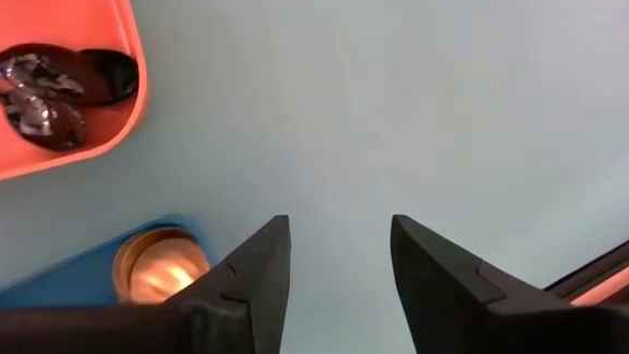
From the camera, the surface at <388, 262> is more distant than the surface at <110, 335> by 0.208 m.
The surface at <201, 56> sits 0.227 m from the camera.
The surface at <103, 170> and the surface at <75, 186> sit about 0.019 m from each other.
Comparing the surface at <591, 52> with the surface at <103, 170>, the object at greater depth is the surface at <591, 52>.
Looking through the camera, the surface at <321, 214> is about 0.236 m away.
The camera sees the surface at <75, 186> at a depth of 0.216 m.
